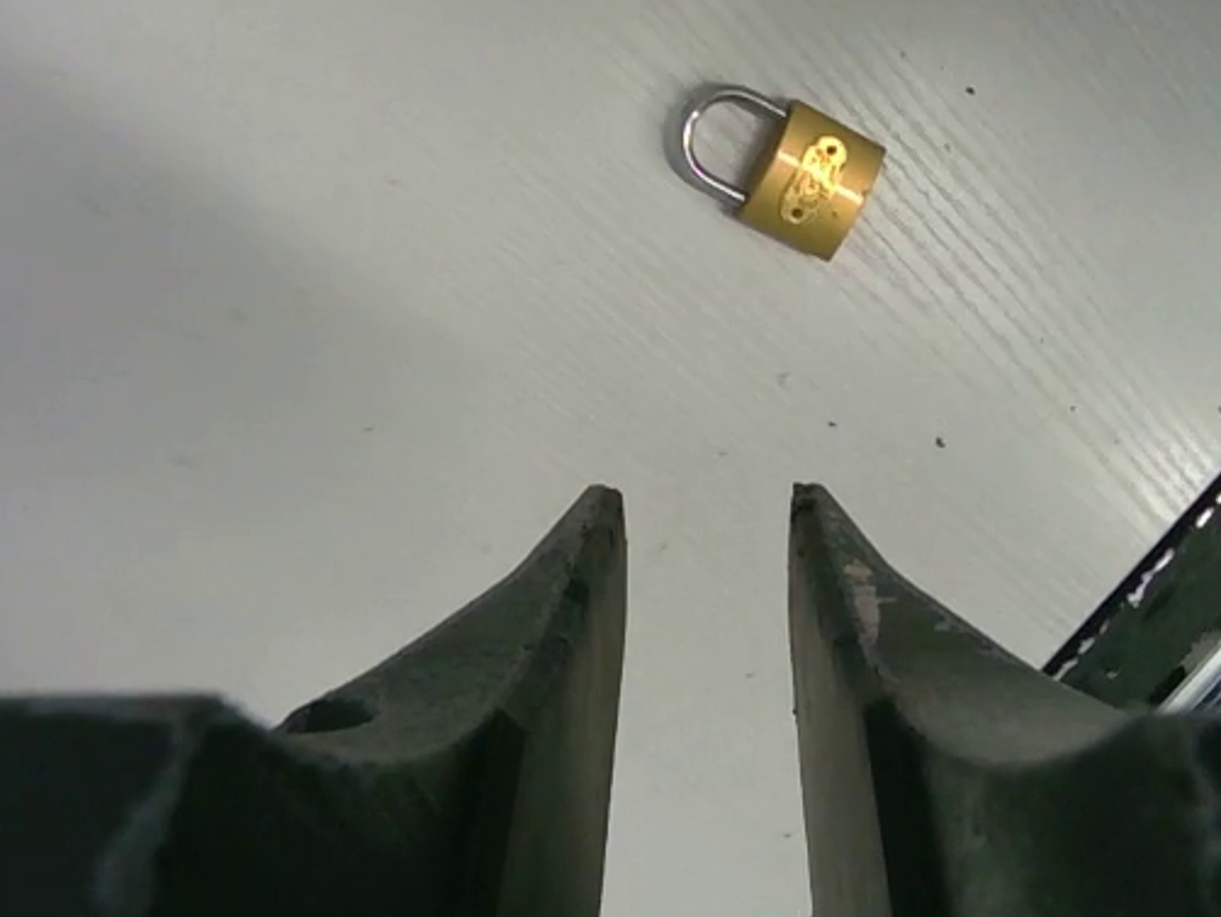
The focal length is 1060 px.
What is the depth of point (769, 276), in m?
0.313
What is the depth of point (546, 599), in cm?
9.9
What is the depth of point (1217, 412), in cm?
36.5
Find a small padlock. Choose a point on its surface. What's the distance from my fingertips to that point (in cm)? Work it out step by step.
Where the fingertips would meet: pixel (705, 500), depth ≈ 14.9 cm
Small padlock: pixel (813, 181), depth ≈ 29.4 cm
Forward = object depth - fingertip depth = 29.4 - 14.9 = 14.5 cm
Right of the fingertips ≈ 2.8 cm
Down from the fingertips ≈ -7.1 cm
Straight-line distance = sqrt(forward^2 + right^2 + down^2) = sqrt(14.5^2 + 2.8^2 + (-7.1)^2) = 16.4 cm
